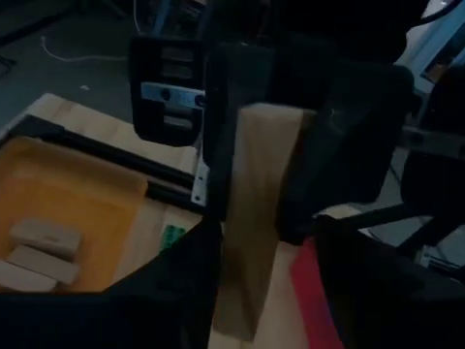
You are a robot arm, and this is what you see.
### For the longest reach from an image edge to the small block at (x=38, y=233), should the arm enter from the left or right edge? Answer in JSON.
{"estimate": "right"}

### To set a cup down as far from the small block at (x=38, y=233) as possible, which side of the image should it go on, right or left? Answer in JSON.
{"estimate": "right"}

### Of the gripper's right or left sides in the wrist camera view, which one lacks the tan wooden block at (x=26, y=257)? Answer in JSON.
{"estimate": "right"}

